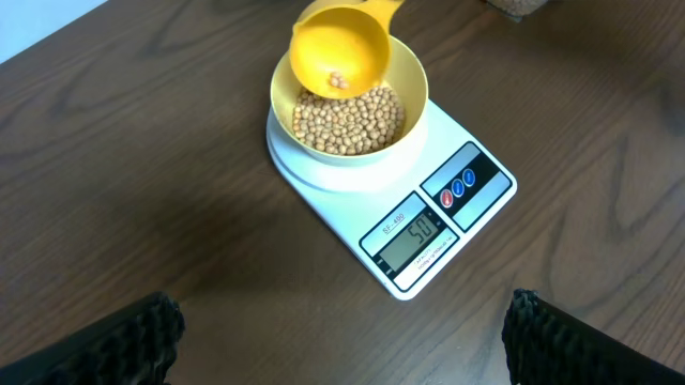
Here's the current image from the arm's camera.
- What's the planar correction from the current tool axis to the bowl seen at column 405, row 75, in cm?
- 5.0 centimeters right and 3.3 centimeters up
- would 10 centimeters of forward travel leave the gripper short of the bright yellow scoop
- yes
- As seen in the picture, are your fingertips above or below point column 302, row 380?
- above
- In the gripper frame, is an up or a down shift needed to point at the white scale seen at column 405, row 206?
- down
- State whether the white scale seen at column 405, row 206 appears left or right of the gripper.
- right
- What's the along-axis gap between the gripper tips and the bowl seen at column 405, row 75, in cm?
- 23.1 centimeters
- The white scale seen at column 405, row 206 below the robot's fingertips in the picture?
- no
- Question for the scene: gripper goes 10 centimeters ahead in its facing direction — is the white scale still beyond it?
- yes
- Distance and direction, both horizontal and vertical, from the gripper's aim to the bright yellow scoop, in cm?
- 0.2 centimeters left and 6.8 centimeters up
